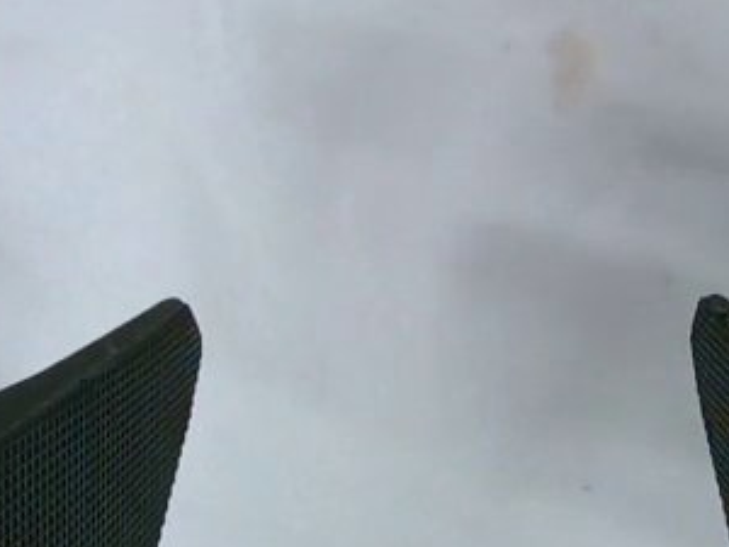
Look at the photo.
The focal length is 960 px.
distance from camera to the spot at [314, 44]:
0.218 meters
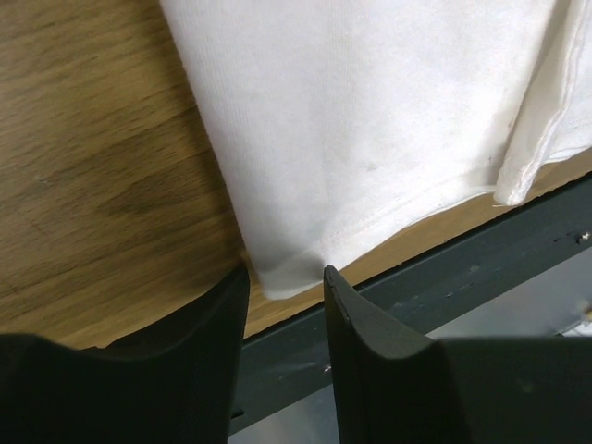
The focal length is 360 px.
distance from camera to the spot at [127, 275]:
0.124 meters
